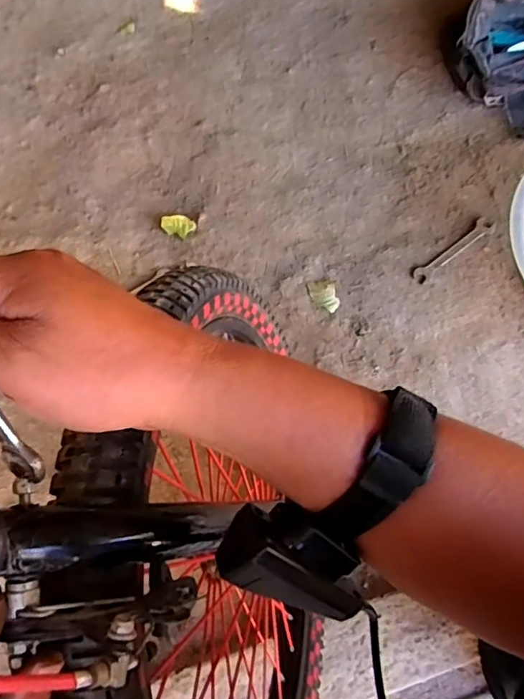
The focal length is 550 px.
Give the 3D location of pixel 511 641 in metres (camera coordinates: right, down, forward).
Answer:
(0.115, 0.135, 0.255)

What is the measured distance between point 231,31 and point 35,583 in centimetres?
97.0

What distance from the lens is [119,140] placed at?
899 millimetres

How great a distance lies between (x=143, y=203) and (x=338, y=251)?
1.048 feet

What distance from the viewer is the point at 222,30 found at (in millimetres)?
957

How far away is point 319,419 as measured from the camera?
8.87 inches

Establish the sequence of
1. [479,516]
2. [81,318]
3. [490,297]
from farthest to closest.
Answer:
[490,297], [479,516], [81,318]

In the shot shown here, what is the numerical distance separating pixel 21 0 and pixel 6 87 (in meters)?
0.179

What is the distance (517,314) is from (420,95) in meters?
0.407

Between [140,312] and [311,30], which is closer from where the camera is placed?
[140,312]

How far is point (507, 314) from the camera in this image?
0.816 metres

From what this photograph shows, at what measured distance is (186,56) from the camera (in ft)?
3.082

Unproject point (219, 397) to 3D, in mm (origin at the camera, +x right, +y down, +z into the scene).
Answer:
(-17, 19, 217)

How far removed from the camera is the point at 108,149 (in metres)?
0.896

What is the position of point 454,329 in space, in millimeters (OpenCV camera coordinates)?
(283, -29, 810)

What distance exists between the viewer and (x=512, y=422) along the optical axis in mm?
757

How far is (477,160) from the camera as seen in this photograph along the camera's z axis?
89.7 cm

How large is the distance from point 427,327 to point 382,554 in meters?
0.603

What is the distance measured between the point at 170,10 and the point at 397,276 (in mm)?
621

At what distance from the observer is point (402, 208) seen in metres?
0.873

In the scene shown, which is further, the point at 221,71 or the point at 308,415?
the point at 221,71

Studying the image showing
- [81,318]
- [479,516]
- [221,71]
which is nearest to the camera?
[81,318]

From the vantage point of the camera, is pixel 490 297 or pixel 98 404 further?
pixel 490 297
